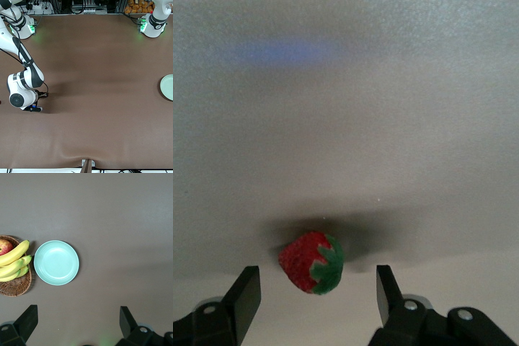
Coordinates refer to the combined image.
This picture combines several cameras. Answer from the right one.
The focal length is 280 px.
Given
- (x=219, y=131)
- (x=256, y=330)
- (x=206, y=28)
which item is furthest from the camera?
(x=256, y=330)

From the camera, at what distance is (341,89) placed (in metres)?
0.12

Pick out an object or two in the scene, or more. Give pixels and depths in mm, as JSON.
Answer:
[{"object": "small red green-topped strawberry", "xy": [312, 263], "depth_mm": 141}]

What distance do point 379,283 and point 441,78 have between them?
103 mm

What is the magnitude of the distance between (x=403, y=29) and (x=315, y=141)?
61 millimetres

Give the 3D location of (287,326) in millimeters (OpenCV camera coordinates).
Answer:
(-44, 116, 207)

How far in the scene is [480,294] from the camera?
198 millimetres

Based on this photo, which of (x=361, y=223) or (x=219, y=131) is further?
(x=361, y=223)

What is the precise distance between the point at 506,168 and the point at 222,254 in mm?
169

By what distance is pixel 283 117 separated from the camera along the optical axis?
12.7 centimetres

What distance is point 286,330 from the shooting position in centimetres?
21.0

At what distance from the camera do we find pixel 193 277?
177 mm

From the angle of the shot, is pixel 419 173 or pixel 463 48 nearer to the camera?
pixel 463 48

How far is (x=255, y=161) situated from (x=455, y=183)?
10.5 centimetres

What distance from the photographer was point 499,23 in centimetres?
11.3

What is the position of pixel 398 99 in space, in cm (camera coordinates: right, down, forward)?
(2.3, -3.3, 12.6)

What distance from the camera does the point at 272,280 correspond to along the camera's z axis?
181mm

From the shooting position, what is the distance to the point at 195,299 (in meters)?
0.19
